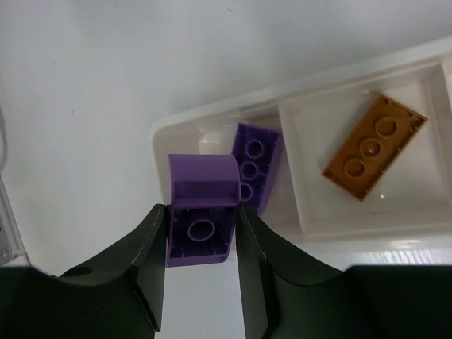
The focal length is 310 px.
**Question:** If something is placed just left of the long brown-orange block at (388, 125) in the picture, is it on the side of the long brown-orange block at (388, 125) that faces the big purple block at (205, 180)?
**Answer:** yes

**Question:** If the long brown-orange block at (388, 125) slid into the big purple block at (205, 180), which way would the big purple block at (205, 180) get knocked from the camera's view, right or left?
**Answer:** left

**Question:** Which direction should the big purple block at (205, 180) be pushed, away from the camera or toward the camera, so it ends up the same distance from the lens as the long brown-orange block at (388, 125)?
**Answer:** away from the camera

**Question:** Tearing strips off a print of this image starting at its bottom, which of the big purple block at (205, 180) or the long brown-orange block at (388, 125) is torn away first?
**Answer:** the big purple block

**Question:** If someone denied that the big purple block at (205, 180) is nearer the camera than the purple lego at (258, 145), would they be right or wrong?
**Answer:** wrong

